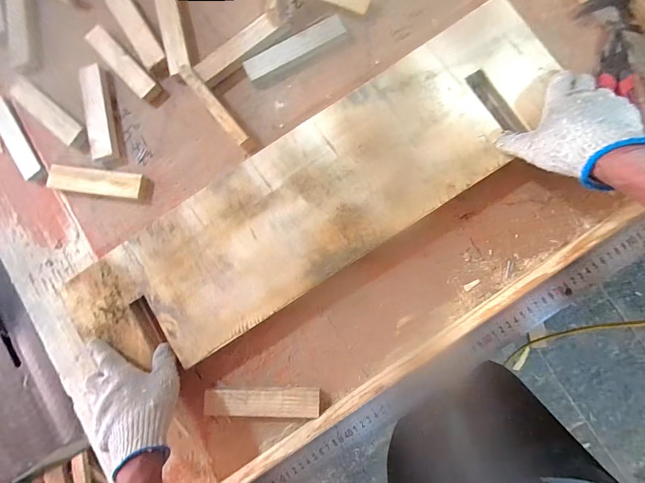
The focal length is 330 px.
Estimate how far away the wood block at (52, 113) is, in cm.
52.4
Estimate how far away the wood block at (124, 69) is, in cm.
52.1
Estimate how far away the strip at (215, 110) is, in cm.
48.8
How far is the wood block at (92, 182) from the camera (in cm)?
50.6
